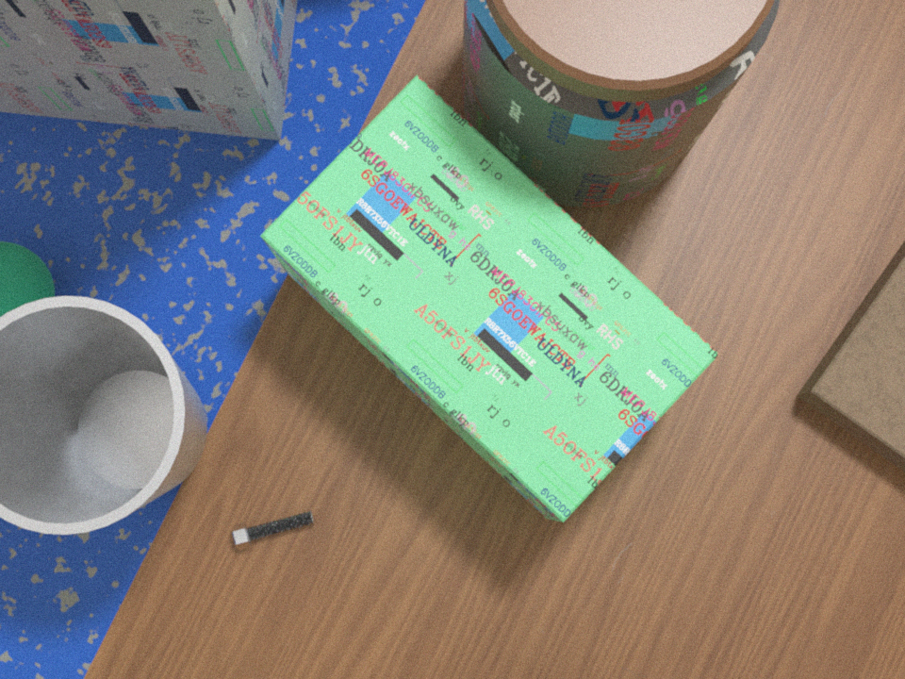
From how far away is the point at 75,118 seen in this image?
1.643 ft

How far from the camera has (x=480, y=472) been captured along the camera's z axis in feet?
1.60

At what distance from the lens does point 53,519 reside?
40.0 centimetres

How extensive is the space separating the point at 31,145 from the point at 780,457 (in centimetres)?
28.6

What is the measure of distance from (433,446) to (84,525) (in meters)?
0.14

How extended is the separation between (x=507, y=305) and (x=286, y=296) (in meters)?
0.11

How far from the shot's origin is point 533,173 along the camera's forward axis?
464mm

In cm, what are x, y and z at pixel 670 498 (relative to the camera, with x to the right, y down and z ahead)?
(7.5, 5.5, 48.8)

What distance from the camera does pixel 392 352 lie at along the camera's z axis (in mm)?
419

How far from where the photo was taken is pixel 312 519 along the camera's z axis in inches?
18.93

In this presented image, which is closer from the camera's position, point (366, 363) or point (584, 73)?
point (584, 73)

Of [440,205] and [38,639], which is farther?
[38,639]

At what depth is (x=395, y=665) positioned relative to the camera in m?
0.48

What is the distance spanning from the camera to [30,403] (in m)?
0.44

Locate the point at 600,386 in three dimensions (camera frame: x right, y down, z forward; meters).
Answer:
(0.044, 0.014, 0.418)

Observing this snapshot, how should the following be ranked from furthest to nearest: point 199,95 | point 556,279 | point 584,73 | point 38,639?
point 38,639 > point 199,95 > point 556,279 > point 584,73

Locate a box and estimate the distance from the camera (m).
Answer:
(487, 300), 0.421 m

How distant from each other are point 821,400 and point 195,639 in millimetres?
227
